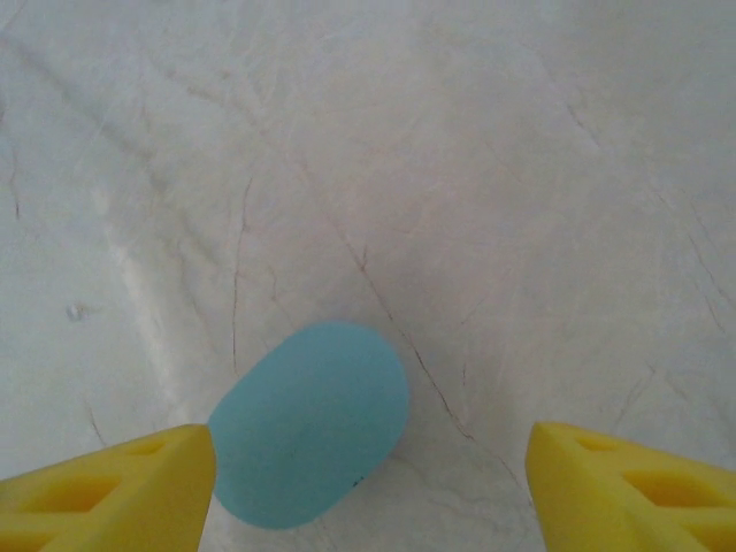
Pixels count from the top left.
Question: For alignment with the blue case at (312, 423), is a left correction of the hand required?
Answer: Yes

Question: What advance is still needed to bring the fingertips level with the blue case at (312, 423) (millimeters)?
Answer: Approximately 18 millimeters.

